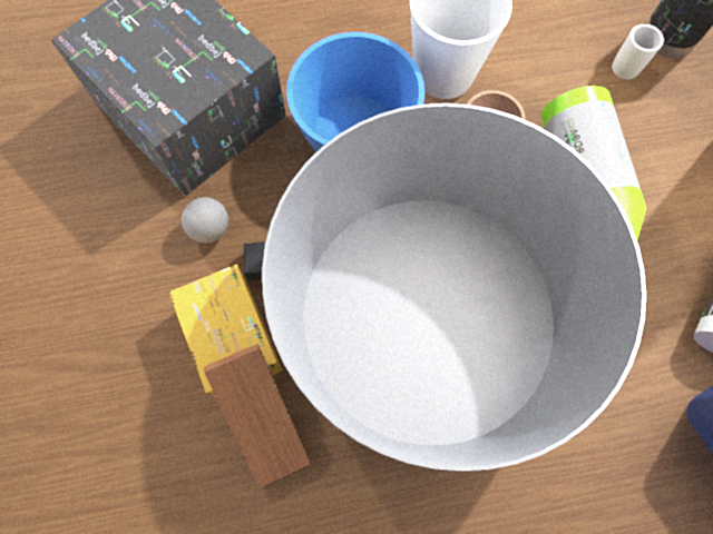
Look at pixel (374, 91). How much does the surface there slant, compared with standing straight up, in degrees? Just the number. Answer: 15
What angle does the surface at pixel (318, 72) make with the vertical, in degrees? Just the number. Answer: 12
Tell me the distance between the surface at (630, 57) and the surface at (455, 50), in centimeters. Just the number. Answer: 19
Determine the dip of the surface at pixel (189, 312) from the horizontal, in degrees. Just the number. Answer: 0
